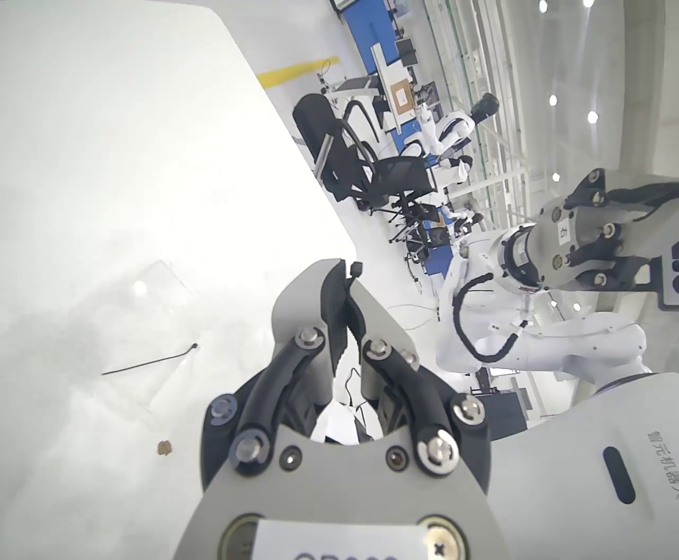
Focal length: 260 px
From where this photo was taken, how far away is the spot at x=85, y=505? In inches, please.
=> 6.0 inches
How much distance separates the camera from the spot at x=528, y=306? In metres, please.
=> 0.257 metres
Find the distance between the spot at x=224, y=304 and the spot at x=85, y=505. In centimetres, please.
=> 19.9 centimetres
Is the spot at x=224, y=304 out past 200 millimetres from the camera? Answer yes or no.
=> yes
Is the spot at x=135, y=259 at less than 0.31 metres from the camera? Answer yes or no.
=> yes
